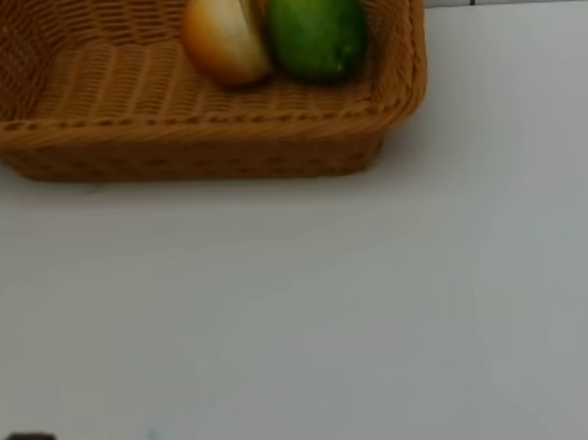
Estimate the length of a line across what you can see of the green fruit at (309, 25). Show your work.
Actual size ~ 6.1 cm
Endpoints: (267, 25), (366, 25)
Apparent size = 366 - 267 = 99 px
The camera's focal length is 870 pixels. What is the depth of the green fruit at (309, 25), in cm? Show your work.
Depth = focal length * actual size / apparent size = 870 * 6.1 / 99 = 53.6 cm
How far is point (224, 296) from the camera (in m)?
0.456
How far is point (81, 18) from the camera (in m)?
0.596
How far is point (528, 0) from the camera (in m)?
0.625
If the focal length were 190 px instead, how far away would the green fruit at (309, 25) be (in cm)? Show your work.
Depth = focal length * actual size / apparent size = 190 * 6.1 / 99 = 11.7 cm
